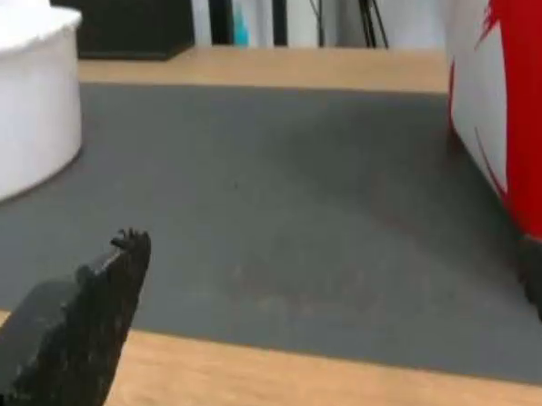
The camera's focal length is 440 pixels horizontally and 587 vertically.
How far away does point x=321, y=183 sit from the point where this was shot?
A. 177 mm
B. 595 mm
C. 397 mm
D. 265 mm
Answer: C. 397 mm
Range to point x=303, y=299?
A. 87 mm
B. 283 mm
C. 157 mm
D. 48 mm
Answer: B. 283 mm
distance camera point x=209, y=150
A. 783 mm
B. 468 mm
Answer: B. 468 mm
Quick one: point x=387, y=351 nearer the lens than point x=87, y=47?
A. No
B. Yes
Answer: B. Yes
Estimate how far from the lens point x=468, y=274 is.
A. 177 mm
B. 288 mm
Answer: B. 288 mm
distance from point x=387, y=351 to point x=303, y=299?
A. 18 mm
B. 34 mm
C. 62 mm
Answer: C. 62 mm
Point x=350, y=333 is how far from the camera?
A. 258 mm
B. 517 mm
C. 365 mm
Answer: A. 258 mm
